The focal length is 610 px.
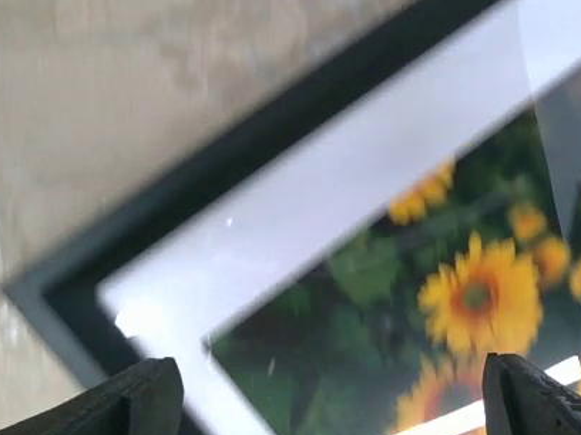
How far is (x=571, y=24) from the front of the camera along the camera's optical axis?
294mm

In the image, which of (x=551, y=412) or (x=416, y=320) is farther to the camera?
(x=416, y=320)

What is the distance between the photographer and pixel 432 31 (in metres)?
0.285

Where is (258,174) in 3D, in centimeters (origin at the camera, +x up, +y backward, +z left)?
(1.9, -27.9, 1.3)

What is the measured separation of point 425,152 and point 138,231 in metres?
0.134

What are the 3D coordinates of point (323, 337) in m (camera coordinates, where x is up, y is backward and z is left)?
(-0.056, -0.281, -0.016)

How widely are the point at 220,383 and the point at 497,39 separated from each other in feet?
0.683

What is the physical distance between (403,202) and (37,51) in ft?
0.559

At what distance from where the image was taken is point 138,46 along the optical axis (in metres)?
0.281

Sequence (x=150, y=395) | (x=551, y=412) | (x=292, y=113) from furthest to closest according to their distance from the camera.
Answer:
(x=292, y=113) → (x=150, y=395) → (x=551, y=412)

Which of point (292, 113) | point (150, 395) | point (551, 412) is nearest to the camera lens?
point (551, 412)

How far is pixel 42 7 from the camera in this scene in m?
0.278

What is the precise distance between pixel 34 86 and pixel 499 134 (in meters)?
0.209

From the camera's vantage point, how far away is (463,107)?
0.947 feet

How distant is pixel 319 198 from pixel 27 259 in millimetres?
128

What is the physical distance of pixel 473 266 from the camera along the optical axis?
0.287 m

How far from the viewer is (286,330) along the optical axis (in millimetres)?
280

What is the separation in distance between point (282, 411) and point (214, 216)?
0.311ft

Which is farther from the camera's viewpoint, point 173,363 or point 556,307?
point 556,307

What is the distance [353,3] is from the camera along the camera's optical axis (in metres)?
0.289

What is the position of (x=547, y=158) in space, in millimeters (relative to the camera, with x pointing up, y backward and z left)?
(29, -292, -127)

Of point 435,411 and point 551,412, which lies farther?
point 435,411

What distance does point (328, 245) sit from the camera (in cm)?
28.2
